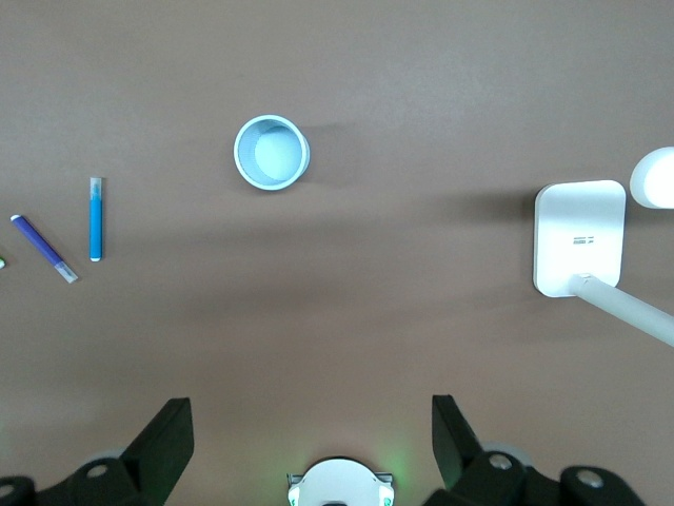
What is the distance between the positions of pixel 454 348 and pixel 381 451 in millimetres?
228

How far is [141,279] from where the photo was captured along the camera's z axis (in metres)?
0.655

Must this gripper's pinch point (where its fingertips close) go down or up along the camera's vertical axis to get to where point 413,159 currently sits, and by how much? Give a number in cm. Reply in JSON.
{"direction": "up", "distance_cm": 19.6}

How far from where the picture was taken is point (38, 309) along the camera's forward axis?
0.678 meters

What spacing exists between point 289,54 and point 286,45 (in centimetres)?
1.1

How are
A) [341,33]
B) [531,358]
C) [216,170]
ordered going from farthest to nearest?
[531,358] > [216,170] > [341,33]

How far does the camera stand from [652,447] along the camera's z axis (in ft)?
2.201

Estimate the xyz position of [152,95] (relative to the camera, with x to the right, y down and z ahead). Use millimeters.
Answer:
(-271, -230, 585)

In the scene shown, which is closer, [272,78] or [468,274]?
[272,78]

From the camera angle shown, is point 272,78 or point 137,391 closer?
point 272,78

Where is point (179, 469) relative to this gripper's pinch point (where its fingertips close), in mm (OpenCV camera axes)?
(-43, 12, -28)

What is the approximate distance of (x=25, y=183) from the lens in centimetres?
62.8

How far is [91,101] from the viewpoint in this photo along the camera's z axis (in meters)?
0.592

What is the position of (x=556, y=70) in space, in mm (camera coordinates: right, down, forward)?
(294, -250, 547)

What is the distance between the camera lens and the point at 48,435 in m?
0.738

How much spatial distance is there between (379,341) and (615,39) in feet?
1.749

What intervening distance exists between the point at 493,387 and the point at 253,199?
0.487 m

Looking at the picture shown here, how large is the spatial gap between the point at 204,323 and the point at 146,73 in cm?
38.6

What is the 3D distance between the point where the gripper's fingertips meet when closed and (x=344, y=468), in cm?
61.5

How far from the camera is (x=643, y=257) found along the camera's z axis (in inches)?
23.46

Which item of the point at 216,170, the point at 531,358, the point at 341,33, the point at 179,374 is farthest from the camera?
the point at 179,374

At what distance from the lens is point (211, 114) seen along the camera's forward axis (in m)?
0.587

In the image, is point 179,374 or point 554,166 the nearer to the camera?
point 554,166

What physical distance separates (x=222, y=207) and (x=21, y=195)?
12.68 inches

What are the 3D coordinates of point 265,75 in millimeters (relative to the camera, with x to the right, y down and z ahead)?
(-103, -252, 570)

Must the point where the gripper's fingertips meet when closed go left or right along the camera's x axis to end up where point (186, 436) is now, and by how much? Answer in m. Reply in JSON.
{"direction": "left", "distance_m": 0.044}

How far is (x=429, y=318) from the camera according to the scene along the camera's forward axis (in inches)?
25.27
